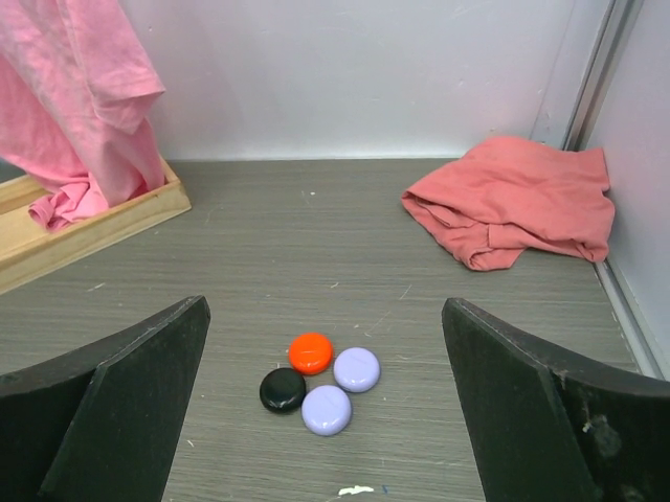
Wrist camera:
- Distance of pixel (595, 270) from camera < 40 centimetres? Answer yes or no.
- no
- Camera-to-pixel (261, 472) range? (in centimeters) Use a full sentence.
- Measured from the camera, pixel (261, 472) is 38.4 centimetres away.
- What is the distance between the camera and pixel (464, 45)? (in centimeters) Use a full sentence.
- As far as I can tell, pixel (464, 45) is 63.1 centimetres from the camera.
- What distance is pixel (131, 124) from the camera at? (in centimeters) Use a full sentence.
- The distance between the camera and pixel (131, 124) comes out to 52.7 centimetres.
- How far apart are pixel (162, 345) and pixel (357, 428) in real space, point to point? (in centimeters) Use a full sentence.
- The 3D distance between pixel (162, 345) and pixel (357, 428) comes to 33.4 centimetres.
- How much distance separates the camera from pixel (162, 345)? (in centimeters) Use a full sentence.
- From the lens, pixel (162, 345) is about 11.3 centimetres away.
